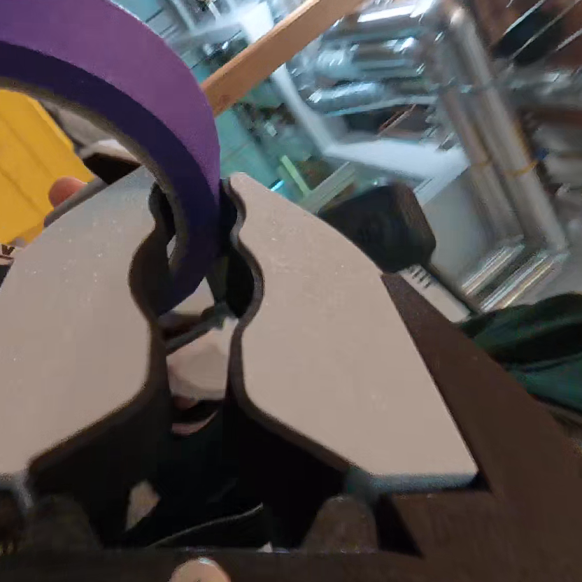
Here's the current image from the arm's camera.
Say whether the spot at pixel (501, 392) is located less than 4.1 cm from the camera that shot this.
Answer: no
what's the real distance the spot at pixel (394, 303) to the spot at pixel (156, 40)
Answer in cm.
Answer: I get 6.8 cm.
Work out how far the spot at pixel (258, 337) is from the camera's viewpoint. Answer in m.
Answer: About 0.083 m from the camera.
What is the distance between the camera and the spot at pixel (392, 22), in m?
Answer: Roughly 2.847 m.
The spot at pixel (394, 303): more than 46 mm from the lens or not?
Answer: yes
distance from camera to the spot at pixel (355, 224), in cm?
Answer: 28.0 cm or so.
